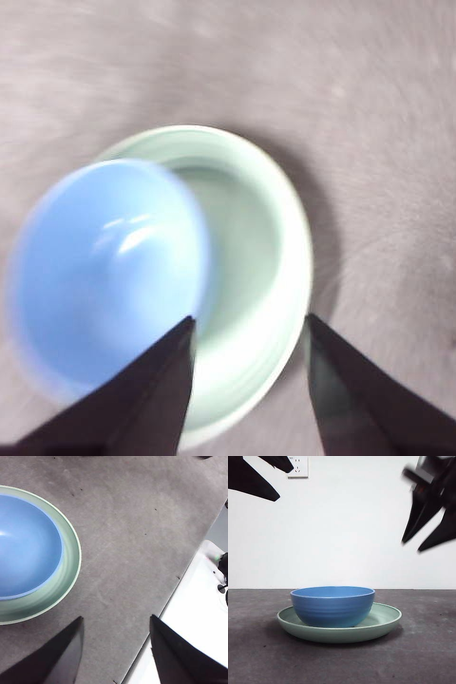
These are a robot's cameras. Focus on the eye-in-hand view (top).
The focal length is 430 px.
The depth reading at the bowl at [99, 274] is 29.4 centimeters.
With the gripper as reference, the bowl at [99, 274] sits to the left.
